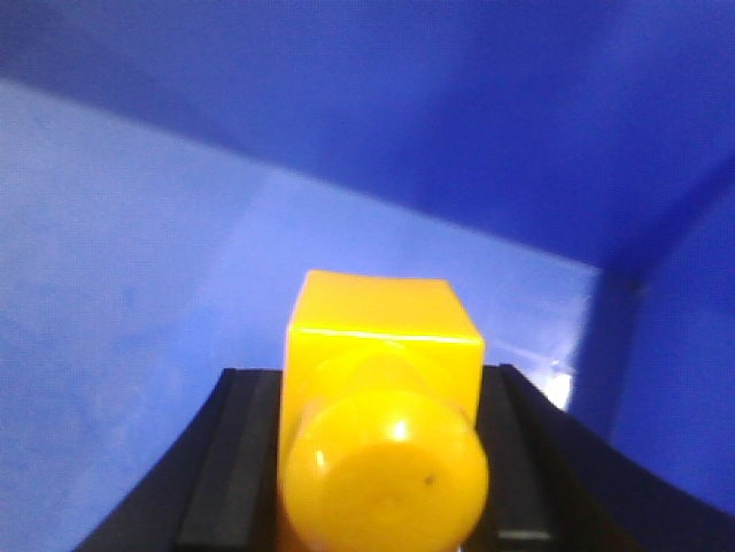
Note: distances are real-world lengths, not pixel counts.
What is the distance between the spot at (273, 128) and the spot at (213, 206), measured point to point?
approx. 60 millimeters
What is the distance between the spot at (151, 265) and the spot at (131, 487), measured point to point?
approx. 116 millimeters
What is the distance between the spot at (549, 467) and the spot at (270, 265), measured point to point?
approx. 243 millimeters
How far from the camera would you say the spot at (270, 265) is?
approx. 314 millimeters
